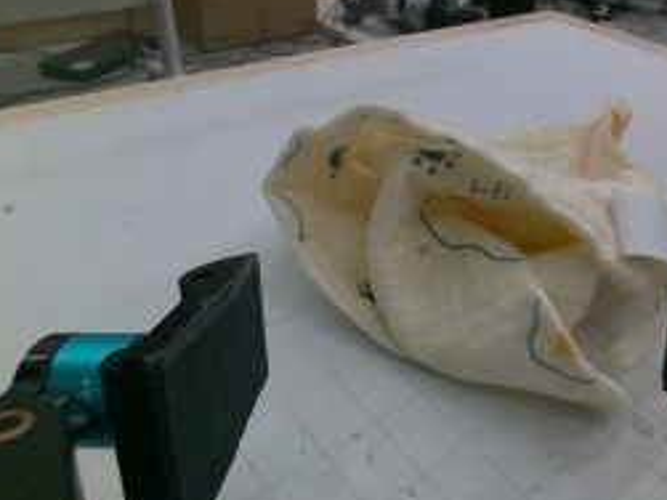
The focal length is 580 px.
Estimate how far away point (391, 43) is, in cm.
51.5
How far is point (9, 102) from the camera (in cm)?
175.6
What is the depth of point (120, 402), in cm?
6.6
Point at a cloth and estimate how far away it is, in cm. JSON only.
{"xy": [471, 264], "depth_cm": 20.4}
